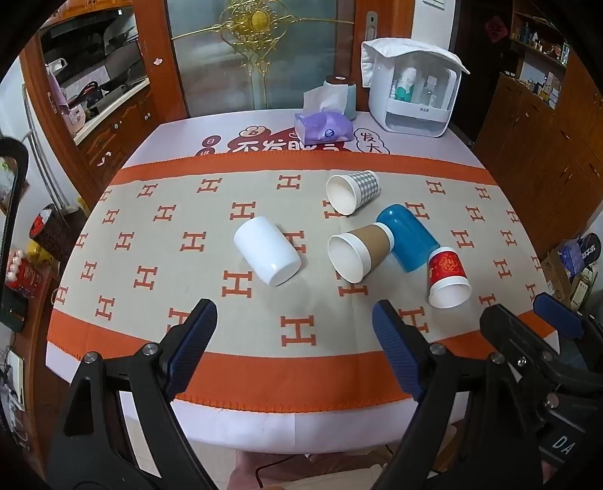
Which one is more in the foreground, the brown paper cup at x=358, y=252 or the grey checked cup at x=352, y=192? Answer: the brown paper cup
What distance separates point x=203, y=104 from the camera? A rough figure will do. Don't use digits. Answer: seventy-three centimetres
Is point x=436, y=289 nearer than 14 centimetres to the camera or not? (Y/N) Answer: N
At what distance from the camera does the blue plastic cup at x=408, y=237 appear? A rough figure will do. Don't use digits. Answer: thirty-one centimetres
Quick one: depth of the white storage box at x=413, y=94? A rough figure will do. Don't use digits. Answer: fifty-two centimetres
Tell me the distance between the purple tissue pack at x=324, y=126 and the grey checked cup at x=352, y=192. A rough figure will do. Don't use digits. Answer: twenty-six centimetres
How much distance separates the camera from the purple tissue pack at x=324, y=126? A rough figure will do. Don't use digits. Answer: fifty-three centimetres
